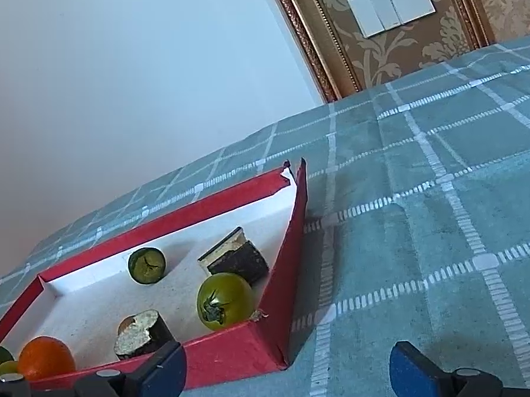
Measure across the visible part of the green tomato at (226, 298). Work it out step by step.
True size ≈ 3.2 cm
Endpoints: (197, 308), (252, 290)
Size in pixels = √((252 - 197)² + (308 - 290)²) = 58 px
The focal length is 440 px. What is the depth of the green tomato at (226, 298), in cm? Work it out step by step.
Distance from the camera = focal length × true size / size in pixels = 440 × 3.2 / 58 = 24.3 cm
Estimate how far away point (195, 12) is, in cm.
80.7
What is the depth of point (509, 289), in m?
0.181
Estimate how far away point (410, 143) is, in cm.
37.4
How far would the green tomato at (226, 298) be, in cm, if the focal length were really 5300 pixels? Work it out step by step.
Distance from the camera = focal length × true size / size in pixels = 5300 × 3.2 / 58 = 292.4 cm
